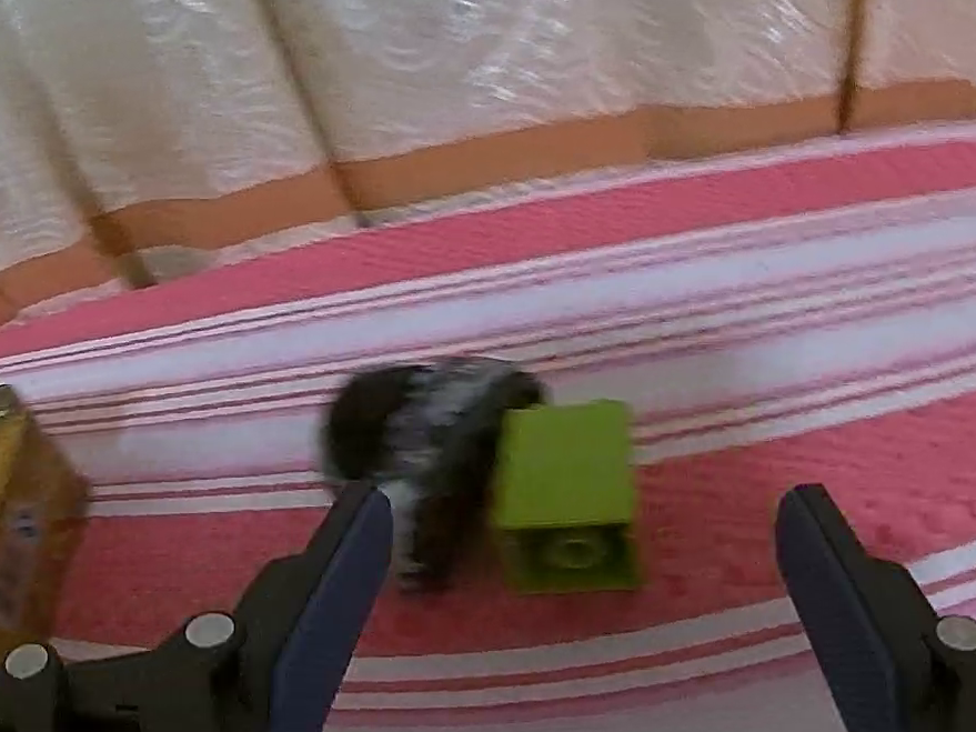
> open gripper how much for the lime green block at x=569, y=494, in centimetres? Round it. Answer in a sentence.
The true width of the lime green block at x=569, y=494 is 3 centimetres.
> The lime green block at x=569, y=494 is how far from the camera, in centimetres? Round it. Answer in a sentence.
The lime green block at x=569, y=494 lies at roughly 15 centimetres from the camera.
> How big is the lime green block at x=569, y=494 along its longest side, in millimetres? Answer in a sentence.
Physically, the lime green block at x=569, y=494 is about 48 millimetres in length.
